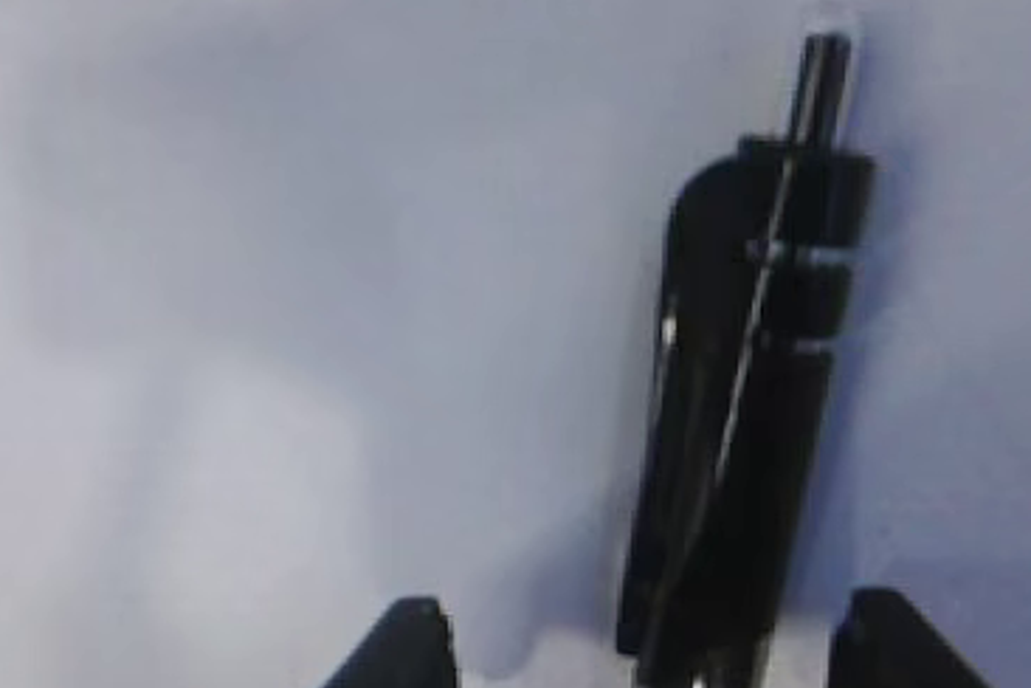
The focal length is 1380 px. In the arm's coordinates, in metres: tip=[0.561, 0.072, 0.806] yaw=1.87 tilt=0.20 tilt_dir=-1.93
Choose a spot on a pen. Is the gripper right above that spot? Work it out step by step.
Pen: pixel (722, 568)
Where the gripper would land: (632, 631)
Error right in the picture ≈ 0.008 m
Error up in the picture ≈ 0.006 m
Picture right, in the arm's axes = (cos(yaw), sin(yaw)) = (cos(1.87), sin(1.87)) = (-0.295, 0.956)
Picture up, in the arm's axes = (-sin(yaw), cos(yaw)) = (-0.956, -0.295)
Move = error right × picture right + error up × picture up = 0.008 × (-0.295, 0.956) + 0.006 × (-0.956, -0.295) = (-0.008, 0.006) m
New position = tip + move = (0.561, 0.072) + (-0.008, 0.006) = (0.553, 0.078) m
Distance to move = √((-0.008)² + 0.006²) = 0.010 m
Lined up (within 0.02 m)? 0.010 < 0.02, so yes
